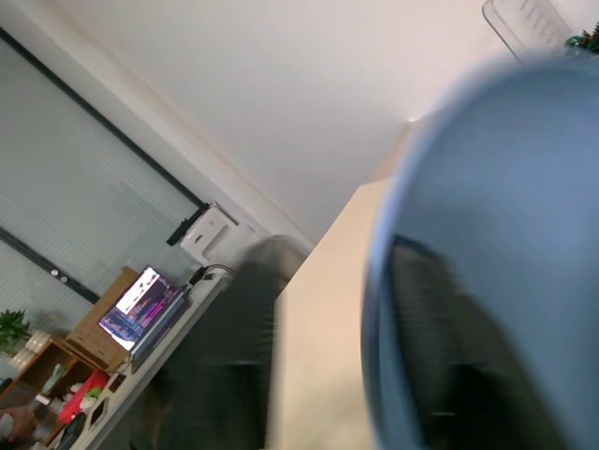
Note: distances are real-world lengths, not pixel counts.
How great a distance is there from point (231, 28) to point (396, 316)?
102.0cm

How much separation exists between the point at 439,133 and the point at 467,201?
0.081 ft

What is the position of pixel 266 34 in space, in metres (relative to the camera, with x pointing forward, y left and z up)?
(0.881, 0.069, 0.459)

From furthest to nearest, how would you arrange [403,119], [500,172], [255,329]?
[403,119]
[500,172]
[255,329]

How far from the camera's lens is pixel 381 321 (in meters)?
0.082

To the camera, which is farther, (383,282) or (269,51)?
(269,51)

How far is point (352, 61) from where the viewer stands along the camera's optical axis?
2.644 feet

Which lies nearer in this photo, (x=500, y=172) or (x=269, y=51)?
(x=500, y=172)

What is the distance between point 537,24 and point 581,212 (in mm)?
520

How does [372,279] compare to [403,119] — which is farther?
[403,119]

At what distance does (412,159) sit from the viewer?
9.8 cm

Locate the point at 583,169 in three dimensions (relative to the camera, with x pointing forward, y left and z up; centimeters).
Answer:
(13.6, -10.7, 2.1)

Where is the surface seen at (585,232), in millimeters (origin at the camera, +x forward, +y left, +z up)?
(137, -109, -2)

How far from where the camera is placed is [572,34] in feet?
1.732

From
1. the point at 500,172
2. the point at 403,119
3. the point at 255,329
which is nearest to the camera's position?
the point at 255,329

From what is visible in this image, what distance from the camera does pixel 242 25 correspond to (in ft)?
2.952

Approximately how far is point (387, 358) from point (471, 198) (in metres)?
0.061

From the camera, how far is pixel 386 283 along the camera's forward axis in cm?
8.4

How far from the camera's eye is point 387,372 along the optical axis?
3.28 inches

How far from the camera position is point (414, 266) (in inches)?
3.13

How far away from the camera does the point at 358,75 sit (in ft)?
2.705
